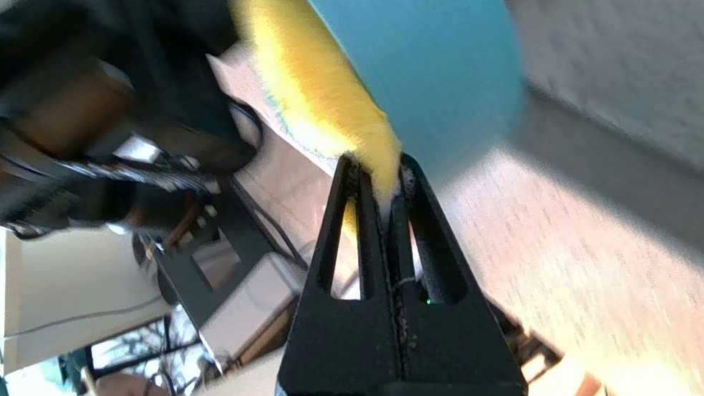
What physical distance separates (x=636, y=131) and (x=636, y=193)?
0.479 ft

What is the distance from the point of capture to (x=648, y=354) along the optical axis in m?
0.287

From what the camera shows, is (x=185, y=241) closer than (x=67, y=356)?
Yes

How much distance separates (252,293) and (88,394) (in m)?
1.654

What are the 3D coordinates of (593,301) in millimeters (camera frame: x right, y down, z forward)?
(153, 66, 301)

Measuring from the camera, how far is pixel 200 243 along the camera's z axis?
564mm

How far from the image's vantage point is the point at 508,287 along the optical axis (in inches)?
13.22

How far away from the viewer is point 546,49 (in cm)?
48.9

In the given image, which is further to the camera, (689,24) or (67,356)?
(67,356)

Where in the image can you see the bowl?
(404, 29)

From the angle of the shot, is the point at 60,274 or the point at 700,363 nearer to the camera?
the point at 700,363

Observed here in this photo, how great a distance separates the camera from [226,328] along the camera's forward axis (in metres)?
0.525

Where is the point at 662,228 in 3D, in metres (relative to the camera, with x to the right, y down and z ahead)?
(0.190, 0.019, 0.290)

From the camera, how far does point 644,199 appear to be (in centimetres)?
32.9

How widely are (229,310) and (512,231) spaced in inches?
13.27

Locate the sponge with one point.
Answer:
(304,77)

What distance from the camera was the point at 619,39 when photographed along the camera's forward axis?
1.465 feet

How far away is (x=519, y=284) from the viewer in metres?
0.330

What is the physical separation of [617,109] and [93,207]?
1.739 ft
